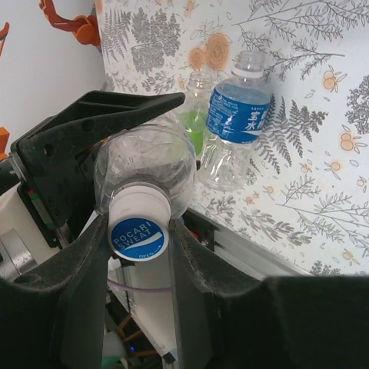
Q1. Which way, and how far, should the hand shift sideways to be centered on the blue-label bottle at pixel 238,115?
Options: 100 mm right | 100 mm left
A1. 100 mm right

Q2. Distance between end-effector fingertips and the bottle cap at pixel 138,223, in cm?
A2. 1.7 cm

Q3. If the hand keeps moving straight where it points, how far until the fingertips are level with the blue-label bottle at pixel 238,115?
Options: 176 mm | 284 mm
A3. 176 mm

